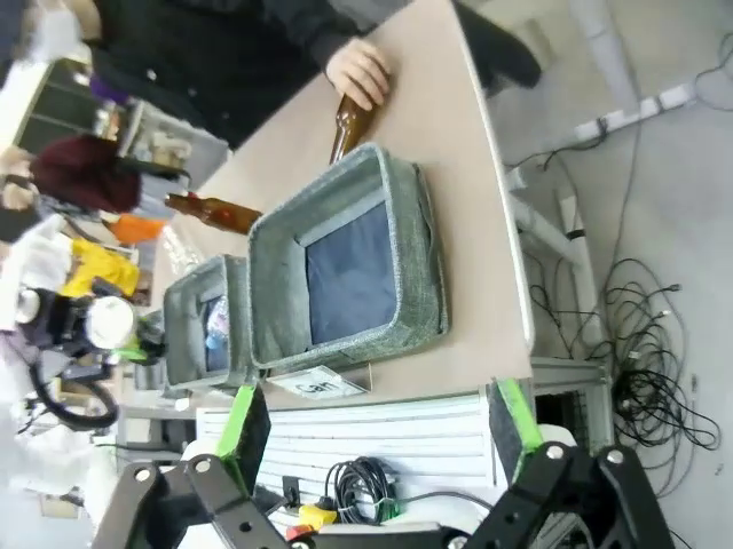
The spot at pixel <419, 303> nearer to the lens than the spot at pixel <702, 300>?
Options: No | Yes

Yes

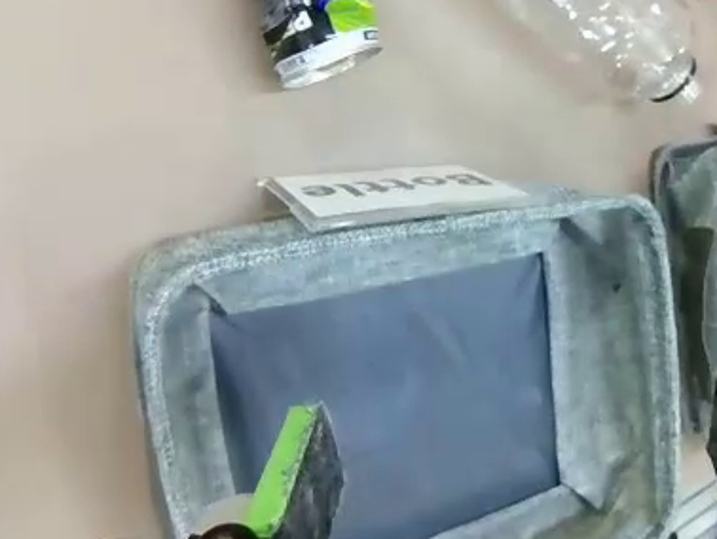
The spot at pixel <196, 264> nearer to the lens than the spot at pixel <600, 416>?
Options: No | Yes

Yes

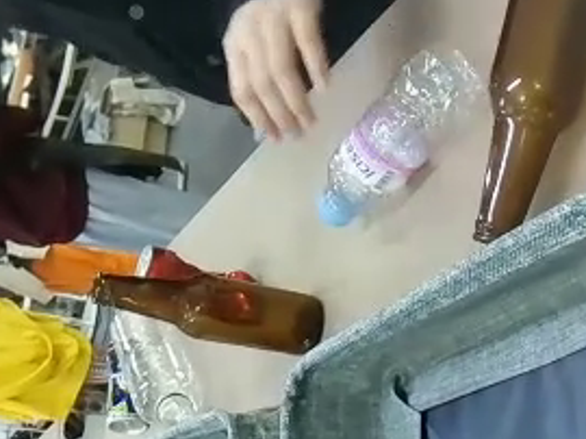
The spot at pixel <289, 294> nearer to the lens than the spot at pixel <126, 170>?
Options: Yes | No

Yes

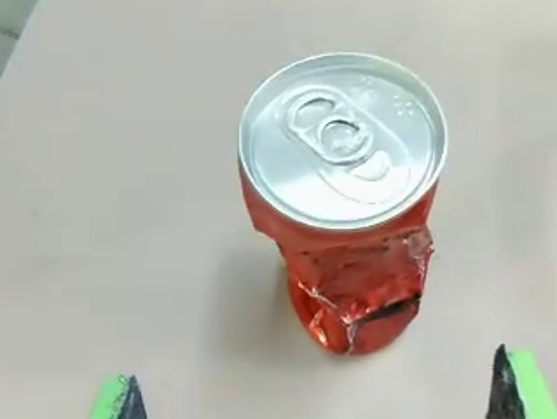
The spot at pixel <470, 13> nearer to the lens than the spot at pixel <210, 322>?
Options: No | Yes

No

